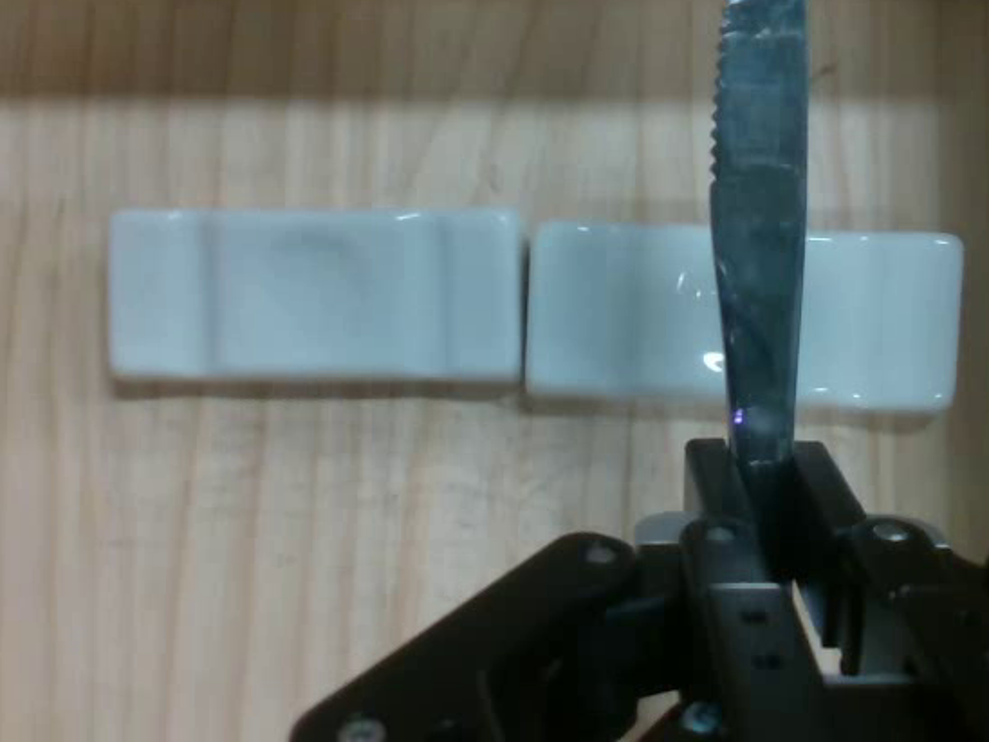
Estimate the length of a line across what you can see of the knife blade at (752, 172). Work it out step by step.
Actual size ~ 1.4 cm
Opposite edges: (714, 172), (807, 173)
Size in the image = sqrt((807 - 714)**2 + (173 - 172)**2) = 93 px
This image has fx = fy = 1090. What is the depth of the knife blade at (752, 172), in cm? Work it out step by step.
Distance = focal length * actual size / size in the image = 1090 * 1.4 / 93 = 16.4 cm
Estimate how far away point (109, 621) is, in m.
0.294
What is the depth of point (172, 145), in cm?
31.6
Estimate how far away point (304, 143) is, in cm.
31.4
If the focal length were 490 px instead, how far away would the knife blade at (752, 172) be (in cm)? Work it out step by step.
Distance = focal length * actual size / size in the image = 490 * 1.4 / 93 = 7.4 cm
